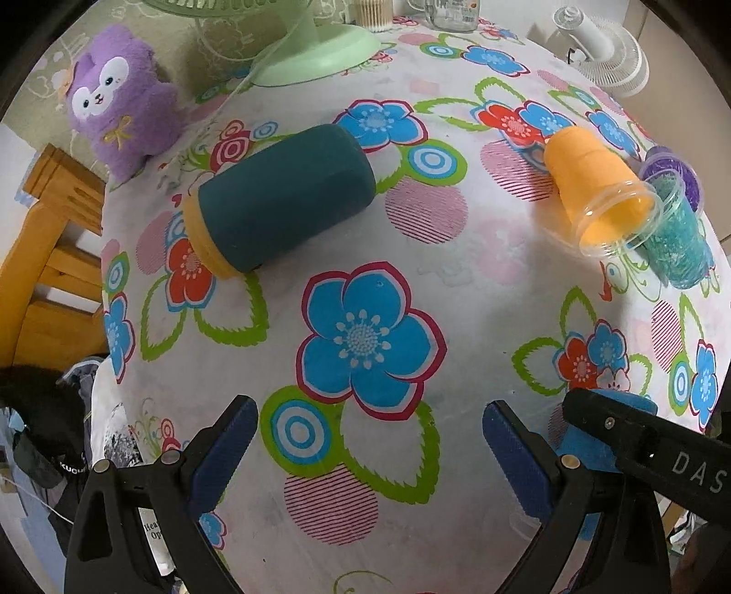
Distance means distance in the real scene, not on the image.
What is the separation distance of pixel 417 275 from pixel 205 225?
0.409 ft

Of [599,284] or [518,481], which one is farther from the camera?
[599,284]

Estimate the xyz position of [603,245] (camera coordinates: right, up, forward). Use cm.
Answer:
(17.7, 5.5, 15.1)

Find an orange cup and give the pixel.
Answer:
(599, 192)

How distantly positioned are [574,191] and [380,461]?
202 mm

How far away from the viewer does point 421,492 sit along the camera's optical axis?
0.138 metres

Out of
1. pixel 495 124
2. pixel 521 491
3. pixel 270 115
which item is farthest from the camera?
pixel 270 115

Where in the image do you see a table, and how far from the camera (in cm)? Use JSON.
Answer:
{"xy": [457, 283], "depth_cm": 16.0}

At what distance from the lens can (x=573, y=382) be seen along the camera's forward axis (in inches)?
5.48

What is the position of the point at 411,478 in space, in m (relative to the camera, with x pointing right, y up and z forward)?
(0.025, -0.091, 0.141)

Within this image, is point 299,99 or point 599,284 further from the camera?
point 299,99

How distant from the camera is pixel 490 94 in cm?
19.3

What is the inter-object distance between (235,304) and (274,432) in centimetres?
8.7

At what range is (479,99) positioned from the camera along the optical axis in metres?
0.192

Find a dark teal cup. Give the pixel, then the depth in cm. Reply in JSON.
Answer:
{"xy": [279, 201], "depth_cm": 13.4}

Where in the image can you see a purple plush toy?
(119, 96)

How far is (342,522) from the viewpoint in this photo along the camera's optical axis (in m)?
0.138

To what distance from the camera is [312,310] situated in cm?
16.7

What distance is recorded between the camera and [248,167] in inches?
5.22

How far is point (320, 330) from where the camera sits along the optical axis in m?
0.164

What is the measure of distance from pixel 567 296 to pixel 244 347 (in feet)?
0.699
